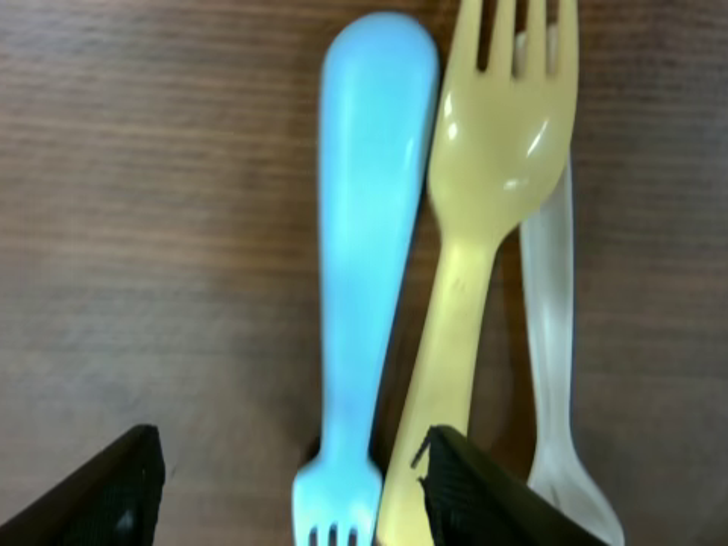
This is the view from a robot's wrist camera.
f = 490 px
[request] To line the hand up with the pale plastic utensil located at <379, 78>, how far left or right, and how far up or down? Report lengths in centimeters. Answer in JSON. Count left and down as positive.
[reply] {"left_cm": -1.6, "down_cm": -6.5}
